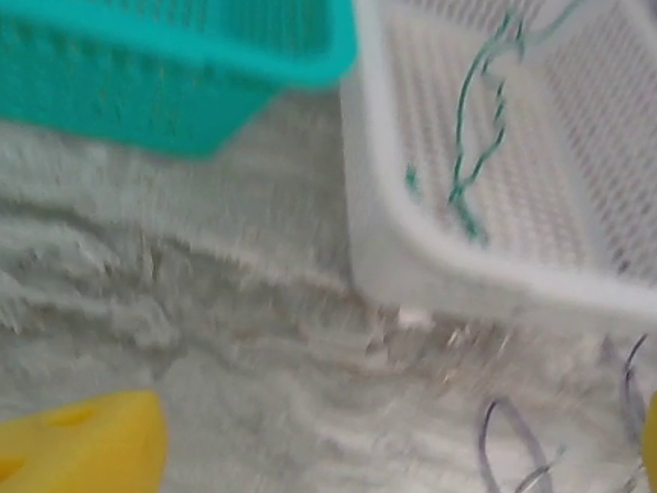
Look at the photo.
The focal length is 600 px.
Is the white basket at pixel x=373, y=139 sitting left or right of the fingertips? left
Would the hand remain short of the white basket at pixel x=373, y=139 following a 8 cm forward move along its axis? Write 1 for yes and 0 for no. 1
